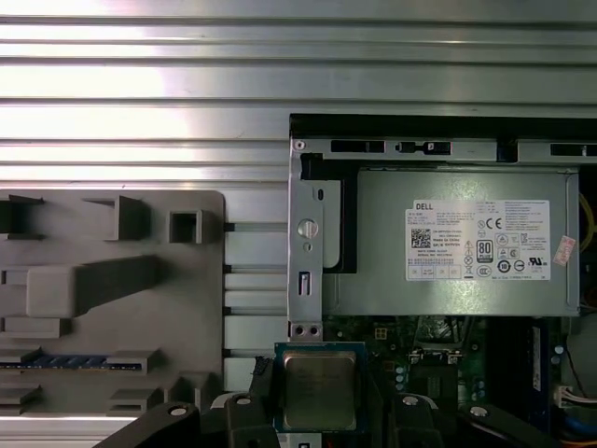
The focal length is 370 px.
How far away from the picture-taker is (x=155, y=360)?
1.105 feet

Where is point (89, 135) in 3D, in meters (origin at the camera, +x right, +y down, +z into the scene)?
(-0.202, -0.090, 0.353)

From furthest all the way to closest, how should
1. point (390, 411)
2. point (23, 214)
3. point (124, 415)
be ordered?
point (23, 214) > point (124, 415) > point (390, 411)

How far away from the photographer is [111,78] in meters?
0.35

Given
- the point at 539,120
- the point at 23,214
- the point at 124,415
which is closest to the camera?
the point at 539,120

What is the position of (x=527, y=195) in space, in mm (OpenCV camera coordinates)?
(121, -18, 194)

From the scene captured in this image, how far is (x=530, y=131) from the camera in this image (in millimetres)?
184

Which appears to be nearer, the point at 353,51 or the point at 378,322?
the point at 378,322

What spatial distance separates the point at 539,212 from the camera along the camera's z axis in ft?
0.64

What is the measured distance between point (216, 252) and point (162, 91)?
164 millimetres

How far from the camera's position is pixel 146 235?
34.5 cm

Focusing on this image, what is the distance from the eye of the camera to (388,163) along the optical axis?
18.9 cm

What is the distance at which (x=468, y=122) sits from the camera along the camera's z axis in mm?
181

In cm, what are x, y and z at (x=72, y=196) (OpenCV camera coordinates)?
(-21.4, -3.0, 34.5)

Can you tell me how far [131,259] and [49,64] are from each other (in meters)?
0.22

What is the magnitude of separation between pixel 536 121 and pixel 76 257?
1.225ft

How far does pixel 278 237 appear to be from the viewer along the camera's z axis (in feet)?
1.15

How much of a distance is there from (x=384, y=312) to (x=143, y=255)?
0.800 ft

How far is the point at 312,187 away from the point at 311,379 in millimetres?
87

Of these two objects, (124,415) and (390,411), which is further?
(124,415)

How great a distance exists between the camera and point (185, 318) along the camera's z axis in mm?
343

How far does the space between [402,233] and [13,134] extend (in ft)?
1.24
